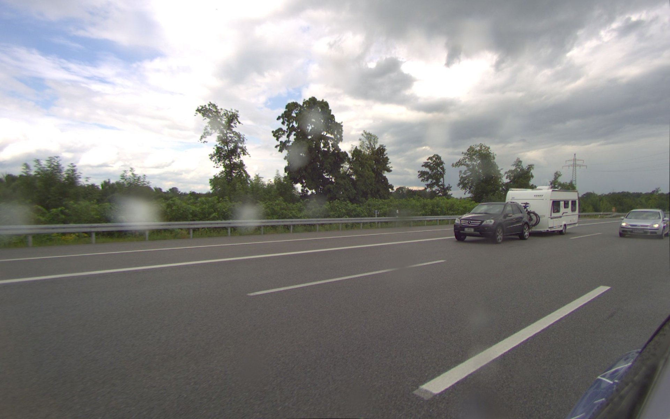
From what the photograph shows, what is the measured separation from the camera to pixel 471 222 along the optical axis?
596 inches

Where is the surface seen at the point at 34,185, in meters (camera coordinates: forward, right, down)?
(17.08, -14.61, -0.96)

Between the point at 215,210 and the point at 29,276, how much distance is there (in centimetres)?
1495

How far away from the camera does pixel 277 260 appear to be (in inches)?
376

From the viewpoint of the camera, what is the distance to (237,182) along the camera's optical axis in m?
31.0

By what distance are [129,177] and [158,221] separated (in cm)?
474

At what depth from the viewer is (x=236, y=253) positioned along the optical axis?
35.1ft

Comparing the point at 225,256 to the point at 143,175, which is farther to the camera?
the point at 143,175

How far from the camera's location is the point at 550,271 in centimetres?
796

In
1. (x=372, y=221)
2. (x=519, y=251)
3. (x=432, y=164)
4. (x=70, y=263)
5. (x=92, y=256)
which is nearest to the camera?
(x=70, y=263)

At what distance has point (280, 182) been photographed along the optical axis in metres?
28.0

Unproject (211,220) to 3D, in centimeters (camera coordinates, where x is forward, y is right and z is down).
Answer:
(1966, -674, 81)

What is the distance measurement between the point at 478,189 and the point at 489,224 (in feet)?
161

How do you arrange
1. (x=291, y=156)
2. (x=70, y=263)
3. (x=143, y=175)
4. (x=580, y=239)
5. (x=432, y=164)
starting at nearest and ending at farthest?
(x=70, y=263) → (x=580, y=239) → (x=143, y=175) → (x=291, y=156) → (x=432, y=164)

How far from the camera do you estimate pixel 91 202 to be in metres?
20.0

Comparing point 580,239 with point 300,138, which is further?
point 300,138

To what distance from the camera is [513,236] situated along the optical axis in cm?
1722

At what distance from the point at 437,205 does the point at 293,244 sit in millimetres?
24803

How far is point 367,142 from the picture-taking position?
174ft

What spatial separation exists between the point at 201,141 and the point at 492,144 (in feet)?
181

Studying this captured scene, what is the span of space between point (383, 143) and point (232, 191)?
18.4m

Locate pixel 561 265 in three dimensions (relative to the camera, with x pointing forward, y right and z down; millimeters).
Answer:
(8686, 5790, 1459)

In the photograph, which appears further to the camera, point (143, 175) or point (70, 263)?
point (143, 175)
